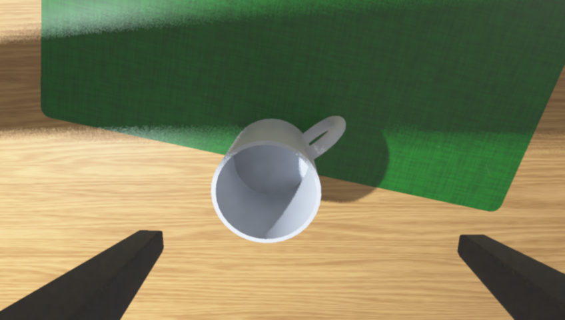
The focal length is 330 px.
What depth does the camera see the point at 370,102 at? Roughly 30 cm.
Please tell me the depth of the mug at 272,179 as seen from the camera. It's 32 cm away.
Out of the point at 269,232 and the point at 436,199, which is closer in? the point at 269,232
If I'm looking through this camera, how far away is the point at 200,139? Maybe 31 cm.
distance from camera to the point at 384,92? Maybe 30 cm.
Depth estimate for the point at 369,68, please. Its depth is about 29 cm.
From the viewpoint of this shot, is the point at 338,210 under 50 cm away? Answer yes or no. Yes
